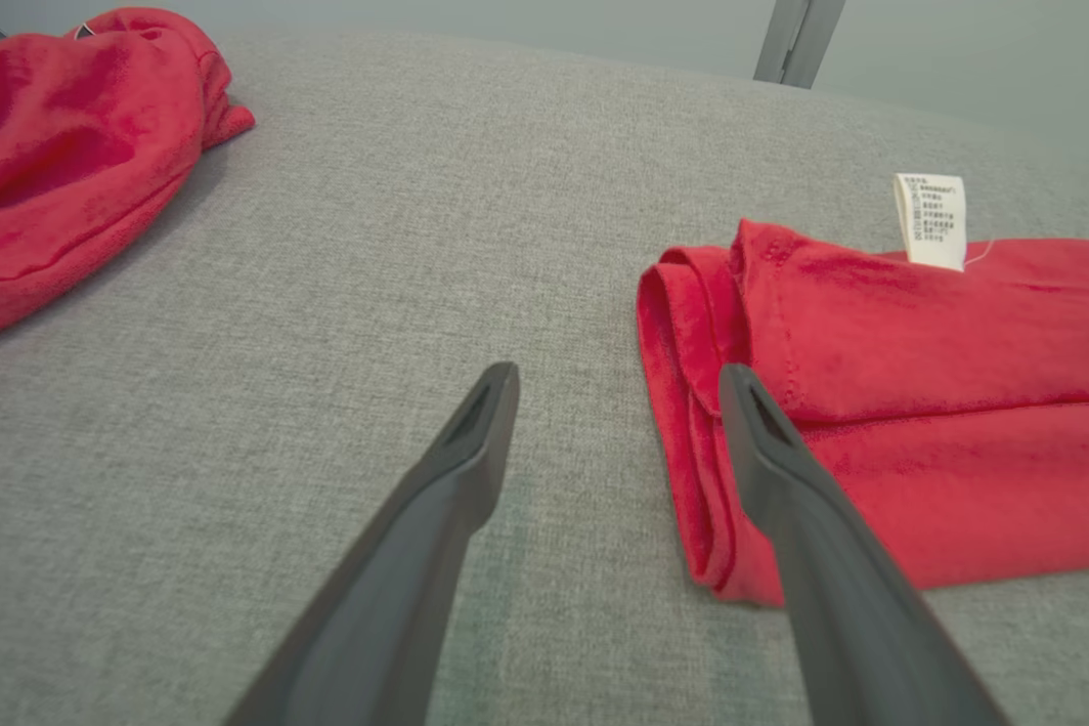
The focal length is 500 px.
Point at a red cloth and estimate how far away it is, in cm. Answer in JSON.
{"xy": [1015, 395], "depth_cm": 14.1}
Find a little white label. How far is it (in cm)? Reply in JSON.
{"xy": [928, 193], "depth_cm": 15.5}
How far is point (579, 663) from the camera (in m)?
0.11
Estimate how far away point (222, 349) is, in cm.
14.1
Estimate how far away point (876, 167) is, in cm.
25.1
